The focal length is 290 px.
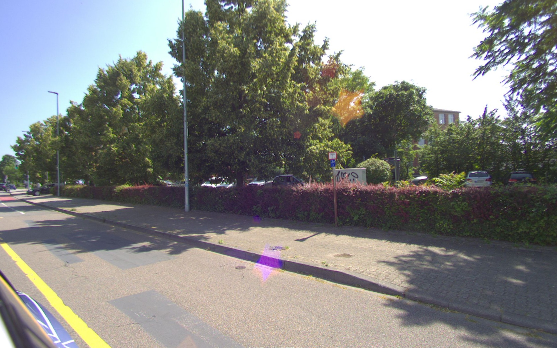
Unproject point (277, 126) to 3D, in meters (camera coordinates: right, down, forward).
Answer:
(0.13, -1.69, 10.86)

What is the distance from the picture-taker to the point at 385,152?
1867cm

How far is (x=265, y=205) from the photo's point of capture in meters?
9.76

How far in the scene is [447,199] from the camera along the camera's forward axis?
20.8 ft

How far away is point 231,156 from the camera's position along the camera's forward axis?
10.9m

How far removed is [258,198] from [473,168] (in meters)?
26.4

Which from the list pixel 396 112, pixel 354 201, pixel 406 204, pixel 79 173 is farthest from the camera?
pixel 79 173

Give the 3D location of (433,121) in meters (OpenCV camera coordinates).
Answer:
(12.21, -3.81, 22.19)

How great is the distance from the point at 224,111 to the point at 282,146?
2560 millimetres

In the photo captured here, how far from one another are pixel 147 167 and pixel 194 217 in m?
15.2

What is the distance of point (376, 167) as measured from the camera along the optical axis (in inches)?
542

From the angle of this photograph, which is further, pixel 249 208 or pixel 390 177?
pixel 390 177

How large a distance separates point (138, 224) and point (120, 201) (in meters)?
9.31

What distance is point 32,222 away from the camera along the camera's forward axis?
1179 centimetres

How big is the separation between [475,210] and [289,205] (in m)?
4.82

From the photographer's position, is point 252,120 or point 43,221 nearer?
point 252,120

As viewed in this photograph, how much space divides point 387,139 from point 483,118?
13081 millimetres

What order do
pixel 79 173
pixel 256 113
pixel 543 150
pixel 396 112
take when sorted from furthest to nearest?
pixel 79 173, pixel 543 150, pixel 396 112, pixel 256 113

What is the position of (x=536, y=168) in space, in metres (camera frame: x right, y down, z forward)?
(19.83, -0.37, 21.86)

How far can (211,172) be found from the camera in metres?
13.4

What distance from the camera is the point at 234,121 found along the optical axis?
1081 cm

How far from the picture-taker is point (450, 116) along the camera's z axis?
57.0 m

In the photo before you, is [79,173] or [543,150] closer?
[543,150]
